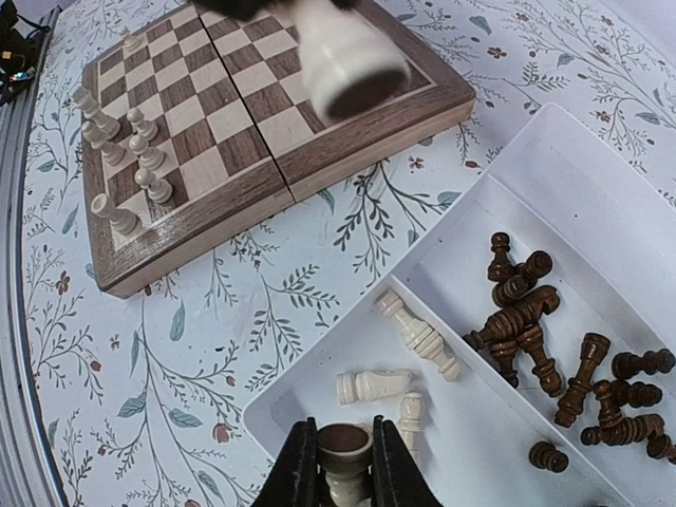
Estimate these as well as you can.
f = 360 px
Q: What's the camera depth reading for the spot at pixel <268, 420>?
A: Approx. 17.7 centimetres
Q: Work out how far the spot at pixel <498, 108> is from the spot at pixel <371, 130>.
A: Approx. 11.0 centimetres
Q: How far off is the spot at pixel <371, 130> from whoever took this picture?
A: Approx. 21.2 centimetres
